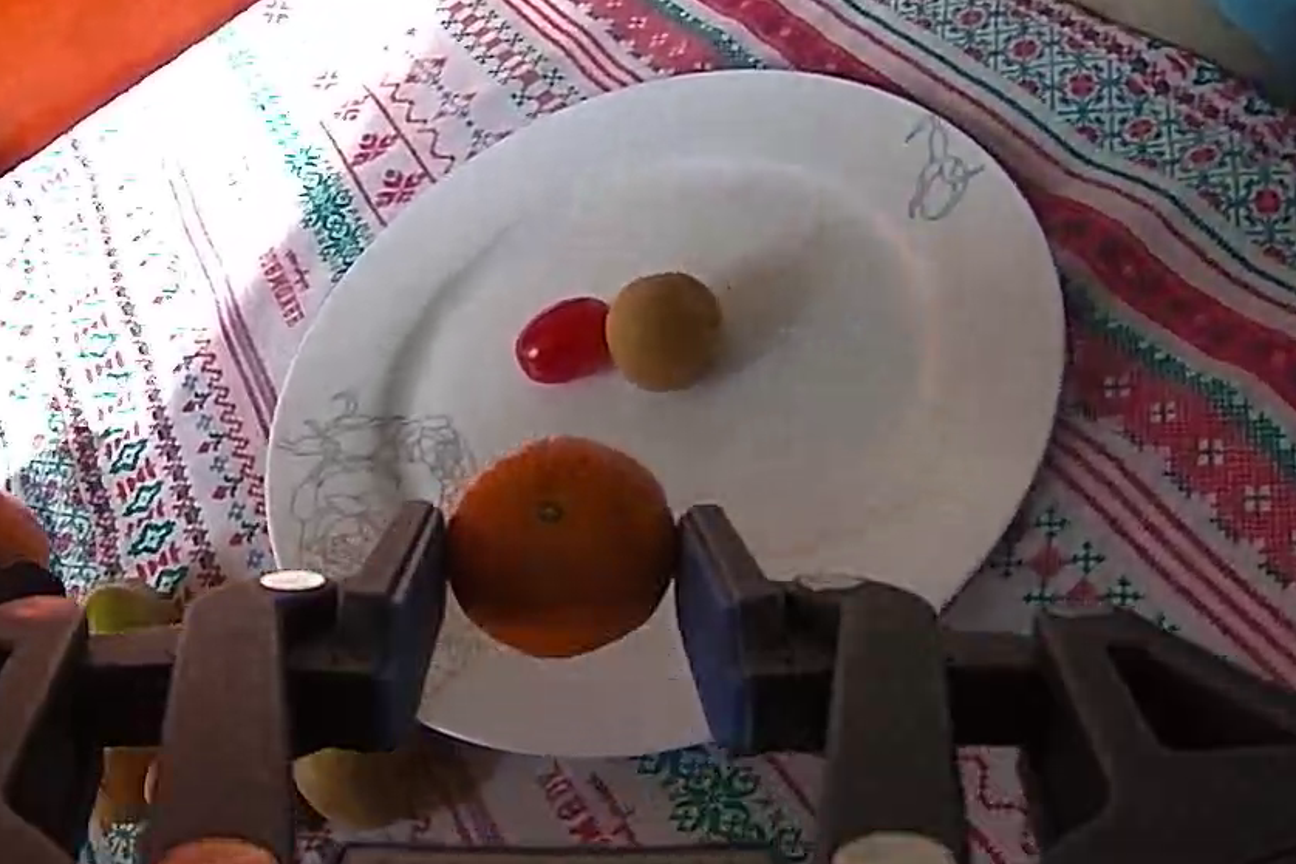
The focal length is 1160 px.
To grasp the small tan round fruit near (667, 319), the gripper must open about 3cm.
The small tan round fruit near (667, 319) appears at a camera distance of 27cm.
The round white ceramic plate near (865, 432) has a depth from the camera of 25cm.
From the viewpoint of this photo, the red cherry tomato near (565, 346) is 28cm away.
